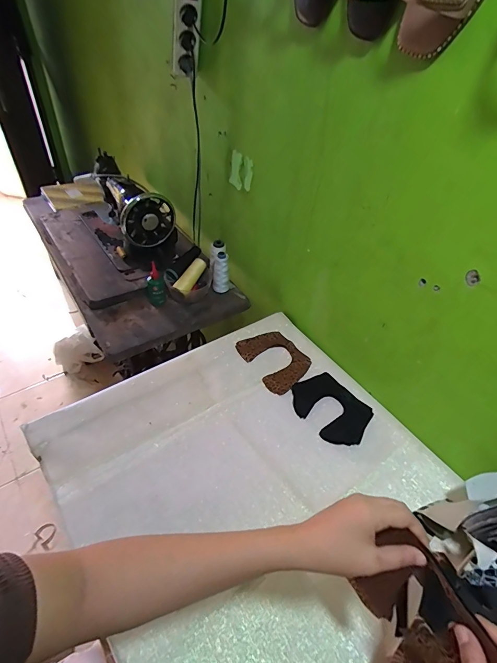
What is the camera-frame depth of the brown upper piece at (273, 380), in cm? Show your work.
Edges: (237, 341), (288, 392)
Physical size across the view ≈ 16.2 cm
Size in pixels = sqrt((288 - 237)^2 + (392 - 341)^2) = 72 px
Focal length ≈ 360 px
Distance = focal length * physical size / size in pixels = 360 * 16.2 / 72 = 81.0 cm
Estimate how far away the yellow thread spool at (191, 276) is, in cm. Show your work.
Edges: (205, 261), (178, 292)
Physical size across the view ≈ 10.6 cm
Size in pixels = sqrt((205 - 178)^2 + (292 - 261)^2) = 41 px
Distance = focal length * physical size / size in pixels = 360 * 10.6 / 41 = 93.1 cm
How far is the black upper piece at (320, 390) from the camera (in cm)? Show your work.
Edges: (294, 384), (362, 438)
Physical size across the view ≈ 17.9 cm
Size in pixels = sqrt((362 - 294)^2 + (438 - 384)^2) = 87 px
Distance = focal length * physical size / size in pixels = 360 * 17.9 / 87 = 74.1 cm
